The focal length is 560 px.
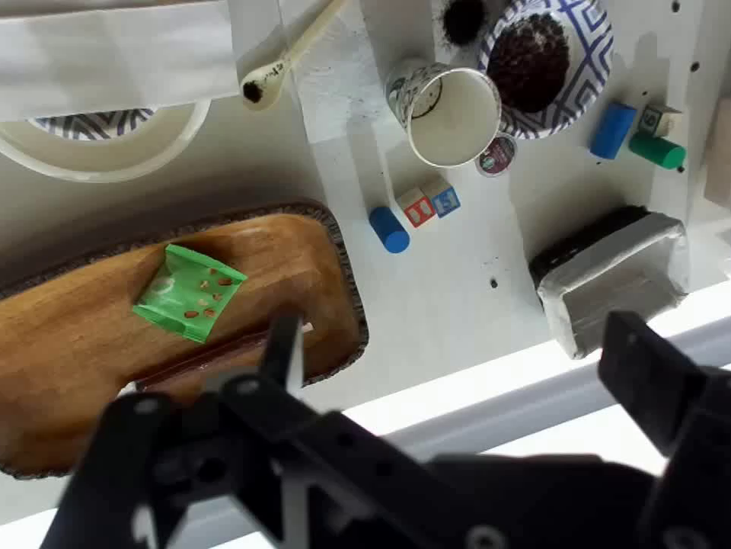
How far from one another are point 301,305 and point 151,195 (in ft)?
0.698

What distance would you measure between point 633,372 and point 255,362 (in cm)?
58.4

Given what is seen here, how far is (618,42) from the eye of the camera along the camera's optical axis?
62.0 cm

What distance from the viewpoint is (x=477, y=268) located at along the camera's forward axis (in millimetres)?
737

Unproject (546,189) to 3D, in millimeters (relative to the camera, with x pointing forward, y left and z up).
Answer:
(701, -223, 105)

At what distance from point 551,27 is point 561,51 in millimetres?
29

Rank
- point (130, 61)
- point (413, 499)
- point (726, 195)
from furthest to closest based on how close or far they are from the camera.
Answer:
point (726, 195), point (130, 61), point (413, 499)

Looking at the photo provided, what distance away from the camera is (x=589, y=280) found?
2.440 ft

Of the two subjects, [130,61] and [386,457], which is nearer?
[386,457]

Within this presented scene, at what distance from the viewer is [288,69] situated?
0.533 m

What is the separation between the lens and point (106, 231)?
57.0cm

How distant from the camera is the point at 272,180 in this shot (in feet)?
1.940

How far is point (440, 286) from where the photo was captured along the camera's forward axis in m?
0.735

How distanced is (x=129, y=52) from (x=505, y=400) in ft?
2.348

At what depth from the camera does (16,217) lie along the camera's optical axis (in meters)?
0.537

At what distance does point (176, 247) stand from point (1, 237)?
170 millimetres

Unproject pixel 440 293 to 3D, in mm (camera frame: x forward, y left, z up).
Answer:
(741, -98, -25)

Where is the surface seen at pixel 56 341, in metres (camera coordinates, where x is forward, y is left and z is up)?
(0.610, 0.344, -0.074)

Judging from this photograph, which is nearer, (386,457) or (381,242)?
(386,457)

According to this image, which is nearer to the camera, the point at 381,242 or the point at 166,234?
the point at 166,234

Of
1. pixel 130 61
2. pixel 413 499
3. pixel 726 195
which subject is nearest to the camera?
pixel 413 499

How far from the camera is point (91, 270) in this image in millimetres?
576

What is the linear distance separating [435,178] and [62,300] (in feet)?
1.416
